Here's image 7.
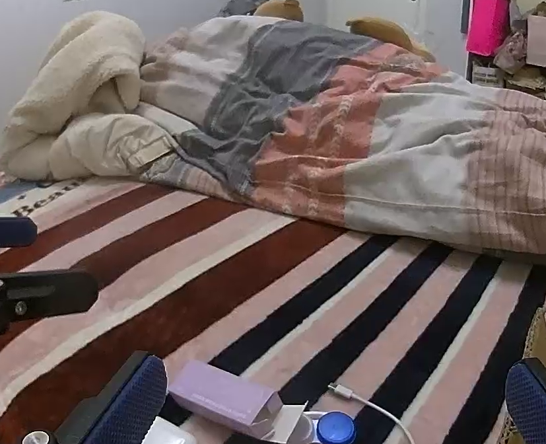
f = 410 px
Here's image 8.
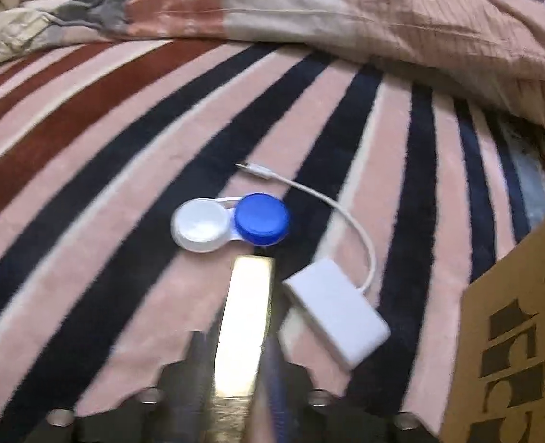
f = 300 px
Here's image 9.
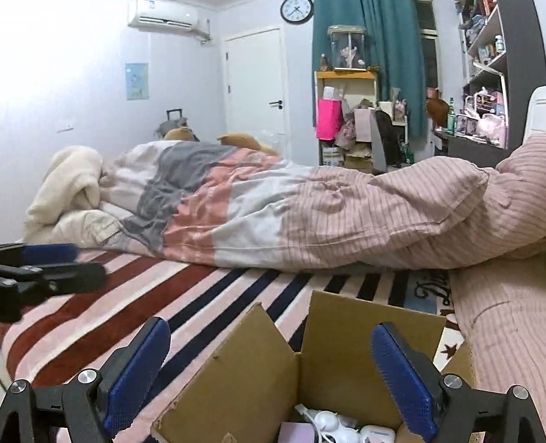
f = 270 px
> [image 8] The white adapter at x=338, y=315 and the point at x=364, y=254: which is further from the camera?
The point at x=364, y=254
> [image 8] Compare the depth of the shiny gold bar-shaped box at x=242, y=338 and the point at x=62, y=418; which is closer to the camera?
The point at x=62, y=418
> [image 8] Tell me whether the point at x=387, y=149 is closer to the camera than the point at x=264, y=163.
No
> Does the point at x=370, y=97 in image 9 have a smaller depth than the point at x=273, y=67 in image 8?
No
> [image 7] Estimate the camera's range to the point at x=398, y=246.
About 505 mm
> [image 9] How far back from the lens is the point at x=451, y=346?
About 334 mm
